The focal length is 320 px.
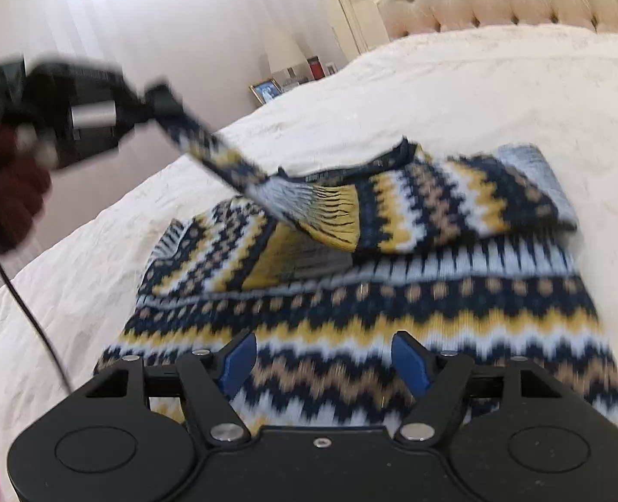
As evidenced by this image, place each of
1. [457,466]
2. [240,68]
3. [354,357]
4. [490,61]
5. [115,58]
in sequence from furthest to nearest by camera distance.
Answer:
1. [240,68]
2. [115,58]
3. [490,61]
4. [354,357]
5. [457,466]

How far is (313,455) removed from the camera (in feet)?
0.162

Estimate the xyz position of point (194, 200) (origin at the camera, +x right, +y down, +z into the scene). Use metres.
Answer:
(-0.186, -0.083, 0.497)

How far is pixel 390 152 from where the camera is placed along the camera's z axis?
1.131 feet

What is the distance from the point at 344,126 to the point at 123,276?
415 millimetres

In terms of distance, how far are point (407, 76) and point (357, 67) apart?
0.283 m

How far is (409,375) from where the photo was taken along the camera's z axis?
0.324 feet

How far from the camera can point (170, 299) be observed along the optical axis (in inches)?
11.34

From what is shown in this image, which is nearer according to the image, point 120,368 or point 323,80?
point 120,368

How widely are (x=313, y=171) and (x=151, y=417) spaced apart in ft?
1.220

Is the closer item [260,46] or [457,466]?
[457,466]

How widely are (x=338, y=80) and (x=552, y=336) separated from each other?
40.02 inches

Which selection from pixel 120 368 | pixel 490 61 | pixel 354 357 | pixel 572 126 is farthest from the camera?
pixel 490 61

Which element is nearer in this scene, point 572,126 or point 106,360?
point 106,360

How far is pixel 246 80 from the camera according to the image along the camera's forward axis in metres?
1.573

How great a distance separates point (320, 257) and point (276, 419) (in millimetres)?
136

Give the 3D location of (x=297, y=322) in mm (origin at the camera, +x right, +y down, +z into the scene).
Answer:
(-8, 45, 200)

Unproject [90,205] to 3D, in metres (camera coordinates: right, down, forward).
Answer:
(-1.017, -0.223, 1.239)

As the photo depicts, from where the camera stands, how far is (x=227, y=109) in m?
1.557

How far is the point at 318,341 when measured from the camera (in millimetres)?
177

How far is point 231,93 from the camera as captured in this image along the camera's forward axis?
1545mm

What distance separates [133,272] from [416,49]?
92.2cm

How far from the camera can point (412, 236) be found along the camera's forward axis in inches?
8.18
